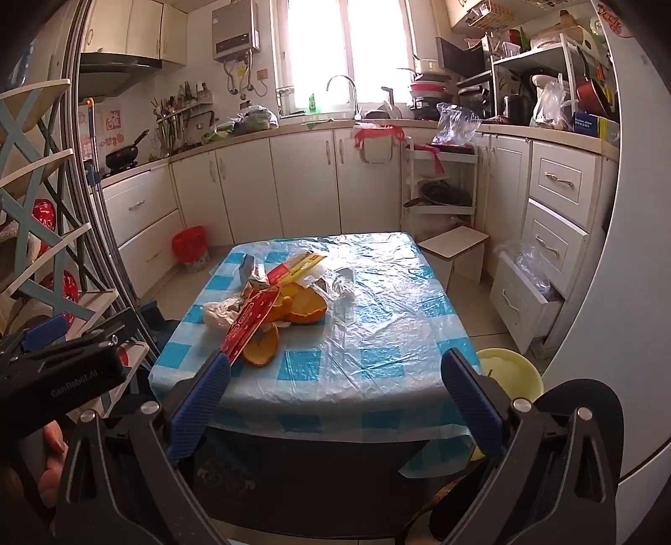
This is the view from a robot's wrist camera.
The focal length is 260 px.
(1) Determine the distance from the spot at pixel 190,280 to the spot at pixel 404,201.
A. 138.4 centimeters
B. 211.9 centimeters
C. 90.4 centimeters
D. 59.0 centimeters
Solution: A. 138.4 centimeters
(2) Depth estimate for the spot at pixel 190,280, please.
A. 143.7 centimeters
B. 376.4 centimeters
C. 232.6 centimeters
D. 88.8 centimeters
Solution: A. 143.7 centimeters
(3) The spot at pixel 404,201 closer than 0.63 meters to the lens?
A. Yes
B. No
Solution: B. No
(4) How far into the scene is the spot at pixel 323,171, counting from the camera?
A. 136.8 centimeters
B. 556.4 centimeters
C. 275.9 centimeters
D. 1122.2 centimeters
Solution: A. 136.8 centimeters
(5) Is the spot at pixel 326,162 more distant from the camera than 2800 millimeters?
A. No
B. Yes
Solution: A. No
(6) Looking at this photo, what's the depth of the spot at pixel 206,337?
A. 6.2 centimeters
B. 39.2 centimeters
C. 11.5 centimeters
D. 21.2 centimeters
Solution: B. 39.2 centimeters
